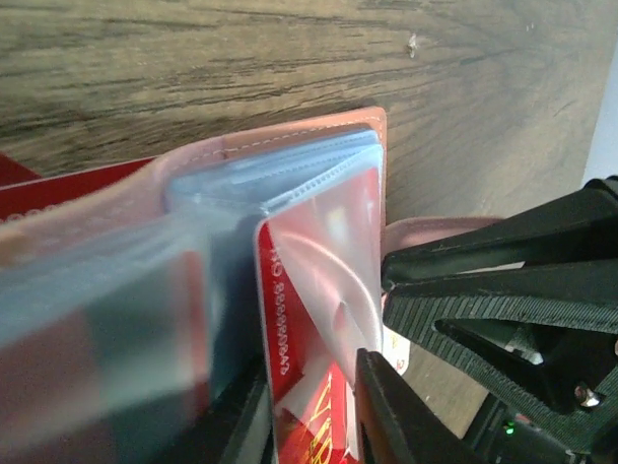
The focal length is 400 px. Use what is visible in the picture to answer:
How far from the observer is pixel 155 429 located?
0.252 feet

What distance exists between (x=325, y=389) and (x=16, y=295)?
0.074 m

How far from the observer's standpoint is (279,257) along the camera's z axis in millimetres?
80

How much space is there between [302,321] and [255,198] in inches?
1.24

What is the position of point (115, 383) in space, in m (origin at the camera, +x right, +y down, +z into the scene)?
(-0.034, 0.026, 0.069)

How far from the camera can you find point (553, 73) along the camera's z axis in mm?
261

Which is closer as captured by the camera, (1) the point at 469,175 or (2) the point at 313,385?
(2) the point at 313,385

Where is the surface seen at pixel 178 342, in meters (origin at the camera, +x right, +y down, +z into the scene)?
(-0.025, 0.021, 0.077)

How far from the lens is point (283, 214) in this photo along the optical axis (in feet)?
0.261

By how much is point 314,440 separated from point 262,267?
5.5cm

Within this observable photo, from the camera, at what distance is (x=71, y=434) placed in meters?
0.066

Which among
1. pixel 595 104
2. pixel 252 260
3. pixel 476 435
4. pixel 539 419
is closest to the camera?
pixel 252 260

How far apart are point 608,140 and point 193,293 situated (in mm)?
619

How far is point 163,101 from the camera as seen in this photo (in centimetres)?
6.8

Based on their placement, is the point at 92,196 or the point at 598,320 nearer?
the point at 92,196

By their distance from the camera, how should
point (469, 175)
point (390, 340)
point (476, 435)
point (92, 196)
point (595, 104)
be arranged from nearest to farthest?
point (92, 196)
point (390, 340)
point (469, 175)
point (476, 435)
point (595, 104)

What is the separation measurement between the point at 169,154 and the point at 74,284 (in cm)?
2.6

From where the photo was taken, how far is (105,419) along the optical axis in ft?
0.227

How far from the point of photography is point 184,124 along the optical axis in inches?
2.83

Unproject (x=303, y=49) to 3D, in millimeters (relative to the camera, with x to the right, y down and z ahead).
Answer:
(-1, -41, 89)

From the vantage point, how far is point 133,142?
0.216 ft

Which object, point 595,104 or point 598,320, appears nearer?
point 598,320

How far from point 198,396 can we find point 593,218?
0.125 meters
